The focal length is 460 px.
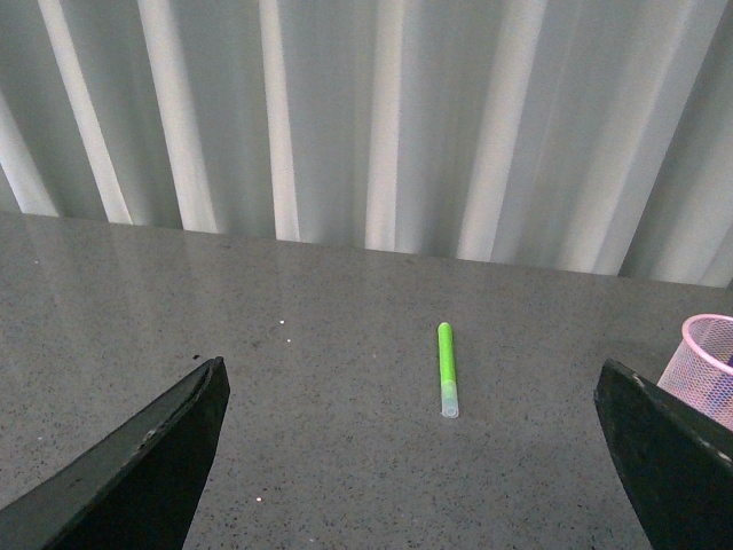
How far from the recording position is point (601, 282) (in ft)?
2.173

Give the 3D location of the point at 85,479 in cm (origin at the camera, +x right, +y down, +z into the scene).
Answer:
(-3.9, 2.8, 6.3)

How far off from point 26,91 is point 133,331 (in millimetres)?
448

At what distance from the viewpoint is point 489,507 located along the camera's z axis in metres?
0.352

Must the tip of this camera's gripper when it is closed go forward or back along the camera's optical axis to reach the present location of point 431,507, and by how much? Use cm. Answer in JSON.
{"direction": "forward", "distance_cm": 24.8}

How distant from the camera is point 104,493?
0.201 feet

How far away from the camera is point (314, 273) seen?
64.9cm

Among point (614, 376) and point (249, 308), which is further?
point (249, 308)

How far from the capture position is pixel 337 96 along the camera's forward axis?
62.6cm

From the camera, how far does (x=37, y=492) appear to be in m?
0.062

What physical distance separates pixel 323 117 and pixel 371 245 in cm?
20.5

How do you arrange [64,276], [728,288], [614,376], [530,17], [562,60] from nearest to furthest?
1. [614,376]
2. [530,17]
3. [562,60]
4. [64,276]
5. [728,288]

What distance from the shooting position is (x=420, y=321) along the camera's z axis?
0.559 metres

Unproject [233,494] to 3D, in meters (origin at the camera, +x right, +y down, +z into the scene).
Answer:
(-0.104, 0.166, 0.354)

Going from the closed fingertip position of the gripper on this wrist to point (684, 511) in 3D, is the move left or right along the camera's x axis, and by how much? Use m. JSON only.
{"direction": "right", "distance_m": 0.044}

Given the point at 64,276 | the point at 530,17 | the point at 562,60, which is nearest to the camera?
the point at 530,17

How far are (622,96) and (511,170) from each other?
0.511 ft

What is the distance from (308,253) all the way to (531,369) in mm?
366

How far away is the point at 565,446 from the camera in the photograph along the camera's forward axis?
40.5 cm

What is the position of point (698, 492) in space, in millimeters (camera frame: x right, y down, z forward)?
(54, 34, 73)

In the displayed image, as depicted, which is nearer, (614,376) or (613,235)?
(614,376)

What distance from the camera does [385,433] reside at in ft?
1.340

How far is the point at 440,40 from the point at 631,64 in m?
0.231

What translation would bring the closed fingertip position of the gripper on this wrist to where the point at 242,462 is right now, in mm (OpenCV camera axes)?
(-112, 129, 277)

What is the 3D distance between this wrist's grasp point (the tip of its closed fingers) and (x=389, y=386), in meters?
0.368

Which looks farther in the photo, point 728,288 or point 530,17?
point 728,288

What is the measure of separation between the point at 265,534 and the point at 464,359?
26.9 centimetres
